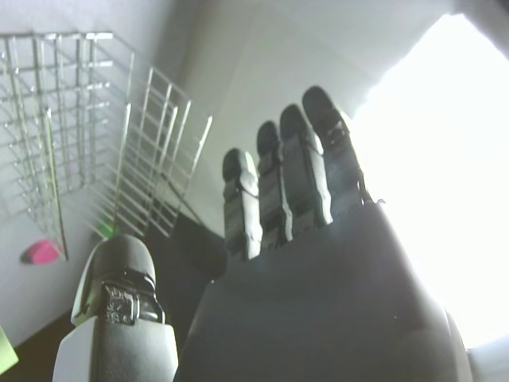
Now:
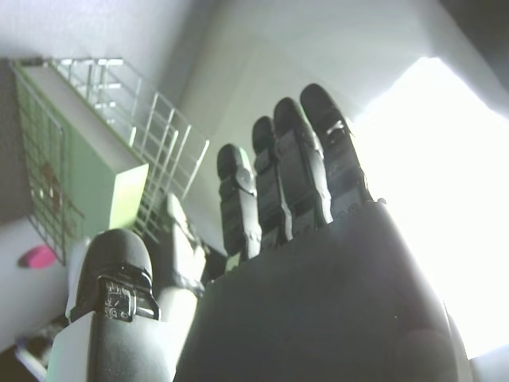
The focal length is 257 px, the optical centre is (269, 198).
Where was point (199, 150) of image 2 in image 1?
[201, 129]
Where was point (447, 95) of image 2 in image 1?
[469, 59]
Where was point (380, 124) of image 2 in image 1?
[396, 94]
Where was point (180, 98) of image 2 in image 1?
[177, 76]
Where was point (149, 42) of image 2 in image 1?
[140, 12]
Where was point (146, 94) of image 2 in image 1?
[141, 70]
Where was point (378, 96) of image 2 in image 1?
[394, 63]
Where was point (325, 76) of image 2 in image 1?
[335, 44]
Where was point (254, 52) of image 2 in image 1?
[256, 20]
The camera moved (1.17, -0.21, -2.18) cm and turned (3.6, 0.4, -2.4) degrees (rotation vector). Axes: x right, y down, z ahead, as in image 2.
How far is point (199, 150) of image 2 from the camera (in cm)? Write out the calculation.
Match in image 1: (201, 129)
Lens distortion: small
Corrected for the turn = (201, 129) rotated by (-3.6, -0.4, 2.4) degrees = (203, 143)
Disparity in y = 143 - 150 = -7 px, too small to triangulate
Depth by eye: about 48.8 cm
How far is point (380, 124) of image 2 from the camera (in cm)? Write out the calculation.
Match in image 1: (396, 94)
Lens distortion: small
Corrected for the turn = (396, 94) rotated by (-3.6, -0.4, 2.4) degrees = (395, 118)
Disparity in x = 395 - 380 = 15 px
Pixels from centre = 395 - 269 = 126 px
Depth = (focal length * move right - pixels from centre * move ahead) / disparity = (257 * 1.17 - 126 * (-2.18)) / 15 = (300.69 - (-274.68)) / 15 = 575.37 / 15 = 38.4 cm
